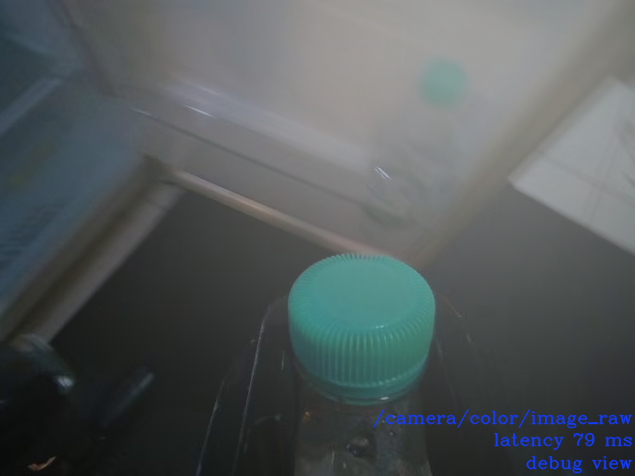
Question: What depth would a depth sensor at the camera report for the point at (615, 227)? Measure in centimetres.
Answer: 87.2

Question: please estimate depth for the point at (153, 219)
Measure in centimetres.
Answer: 73.3

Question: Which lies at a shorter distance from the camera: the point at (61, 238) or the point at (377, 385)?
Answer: point at (377, 385)

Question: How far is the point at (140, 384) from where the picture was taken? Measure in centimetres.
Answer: 62.9

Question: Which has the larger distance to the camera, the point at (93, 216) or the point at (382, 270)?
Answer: point at (93, 216)

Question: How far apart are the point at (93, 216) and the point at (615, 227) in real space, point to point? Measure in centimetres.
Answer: 105.7

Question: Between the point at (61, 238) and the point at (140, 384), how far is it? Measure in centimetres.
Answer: 27.7

